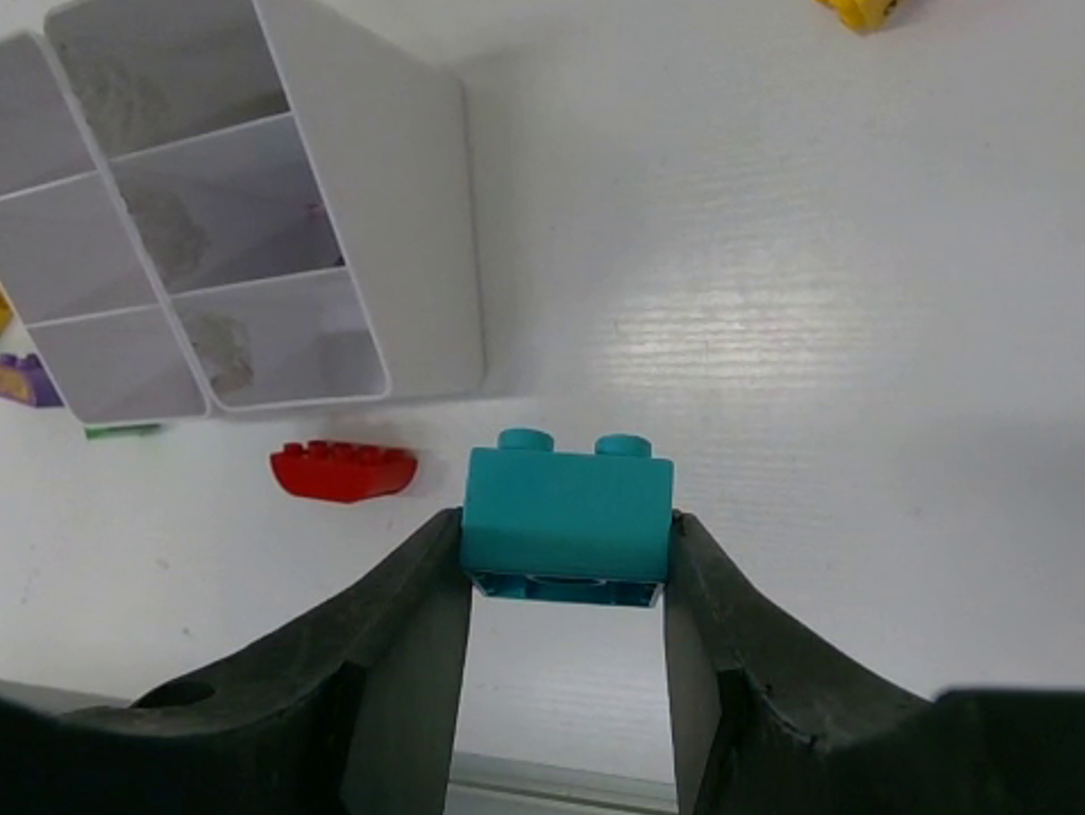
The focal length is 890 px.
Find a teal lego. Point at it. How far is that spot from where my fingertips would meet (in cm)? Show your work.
Where the fingertips would meet: pixel (565, 532), depth ≈ 14.9 cm
Teal lego: pixel (564, 527), depth ≈ 13.4 cm
Ahead = object depth - fingertip depth = 13.4 - 14.9 = -1.5 cm
Right of the fingertips ≈ 0.0 cm
Down from the fingertips ≈ -0.3 cm
Distance = √(ahead² + right² + down²) = √((-1.5)² + 0.0² + (-0.3)²) = 1.5 cm
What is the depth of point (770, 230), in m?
0.345
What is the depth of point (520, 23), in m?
0.384
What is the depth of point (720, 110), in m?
0.350
